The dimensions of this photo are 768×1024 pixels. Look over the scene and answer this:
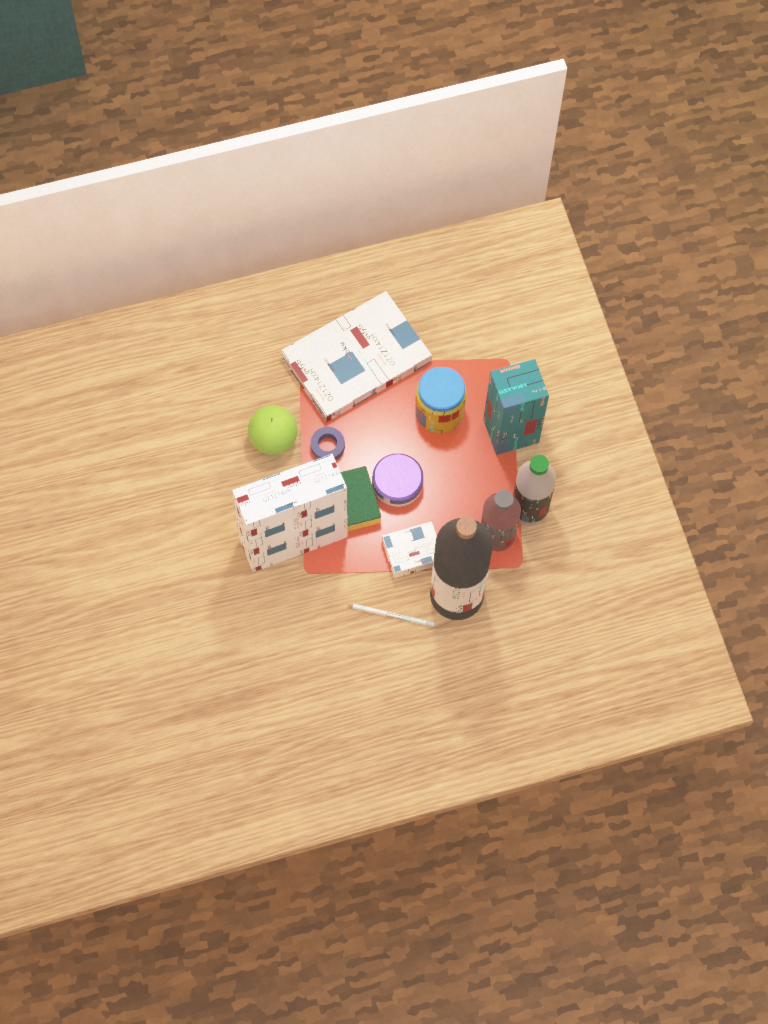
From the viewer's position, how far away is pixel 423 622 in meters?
3.266

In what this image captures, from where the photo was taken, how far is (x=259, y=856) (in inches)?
123.27

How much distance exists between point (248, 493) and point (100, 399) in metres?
0.432

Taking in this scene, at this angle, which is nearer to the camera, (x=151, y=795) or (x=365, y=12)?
(x=151, y=795)

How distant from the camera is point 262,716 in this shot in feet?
10.543

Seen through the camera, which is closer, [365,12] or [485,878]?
[485,878]

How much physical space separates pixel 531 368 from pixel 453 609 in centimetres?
40.6

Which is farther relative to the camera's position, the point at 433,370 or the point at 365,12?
the point at 365,12

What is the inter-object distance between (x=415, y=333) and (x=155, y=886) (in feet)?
3.360

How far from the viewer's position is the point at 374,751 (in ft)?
10.482

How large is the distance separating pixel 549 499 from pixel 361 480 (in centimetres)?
31.5

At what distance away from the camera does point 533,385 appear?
3.220 metres

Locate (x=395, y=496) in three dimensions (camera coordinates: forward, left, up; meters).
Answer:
(3.315, -0.019, 0.025)

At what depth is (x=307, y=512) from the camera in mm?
3153

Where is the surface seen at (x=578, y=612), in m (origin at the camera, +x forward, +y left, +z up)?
(3.285, -0.317, -0.164)

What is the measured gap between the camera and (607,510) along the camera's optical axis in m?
3.351

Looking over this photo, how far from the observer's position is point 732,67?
457.6 cm
